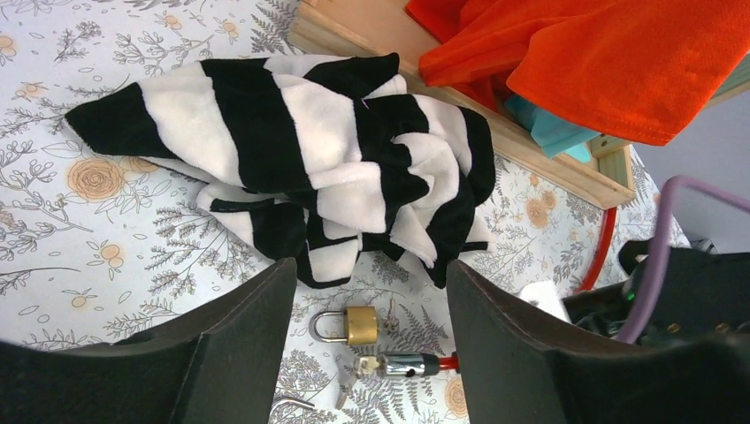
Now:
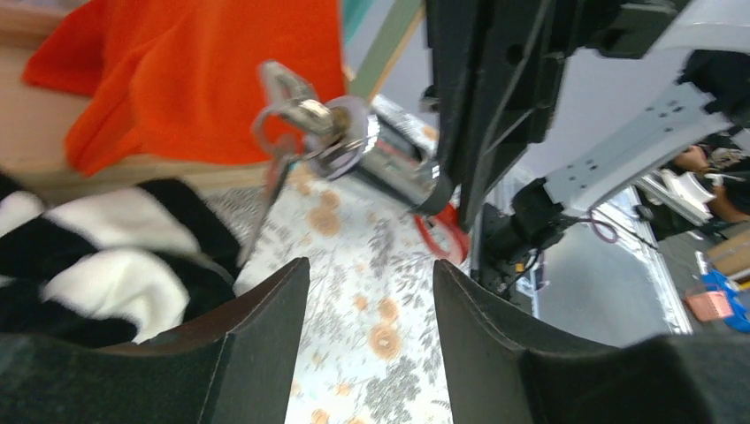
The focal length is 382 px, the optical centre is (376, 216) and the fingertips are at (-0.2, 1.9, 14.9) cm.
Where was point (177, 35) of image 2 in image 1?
[590, 19]
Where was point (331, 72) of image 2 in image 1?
[700, 91]
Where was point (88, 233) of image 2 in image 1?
[428, 119]
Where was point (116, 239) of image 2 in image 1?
[439, 132]
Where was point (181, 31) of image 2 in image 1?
[596, 17]
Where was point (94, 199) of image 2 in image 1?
[436, 101]
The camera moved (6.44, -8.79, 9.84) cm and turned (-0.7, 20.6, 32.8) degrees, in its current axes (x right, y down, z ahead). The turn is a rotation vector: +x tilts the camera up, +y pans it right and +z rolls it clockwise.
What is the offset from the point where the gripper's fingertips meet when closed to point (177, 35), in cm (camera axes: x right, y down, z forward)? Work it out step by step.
In image 1: (590, 19)
Lens distortion: small
With the camera's turn undone = (590, 19) rotated by (0.7, -20.6, -32.8) degrees = (315, -15)
Disparity in x = 315 − 177 = 138 px
Pixels from centre = 315 − 376 = -61 px
Depth = (focal length × move right − pixels from centre × move ahead) / disparity = (382 × 6.44 − (-61) × 9.84) / 138 = (2460.08 − (-600.24)) / 138 = 3060.32 / 138 = 22.2 cm
Right of the camera ≈ -11.8 cm
Down from the camera ≈ -10.6 cm
Offset = (right, down, depth) − fingertips = (-11.8, -10.6, 22.2) − (-0.2, 1.9, 14.9) = (-11.6, -12.5, 7.3) cm
Would closing now pinch that exact spot? no
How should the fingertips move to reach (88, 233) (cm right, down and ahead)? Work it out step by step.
In image 1: (428, 119)
Lens distortion: small
With the camera's turn undone = (428, 119) rotated by (0.7, -20.6, -32.8) degrees = (230, 137)
Disparity in x = 230 − 88 = 142 px
Pixels from centre = 230 − 376 = -146 px
Depth = (focal length × move right − pixels from centre × move ahead) / disparity = (382 × 6.44 − (-146) × 9.84) / 142 = (2460.08 − (-1436.64)) / 142 = 3896.72 / 142 = 27.4 cm
Right of the camera ≈ -21.0 cm
Down from the camera ≈ 1.3 cm
Offset = (right, down, depth) − fingertips = (-21.0, 1.3, 27.4) − (-0.2, 1.9, 14.9) = (-20.8, -0.6, 12.5) cm
Would closing now pinch that exact spot? no
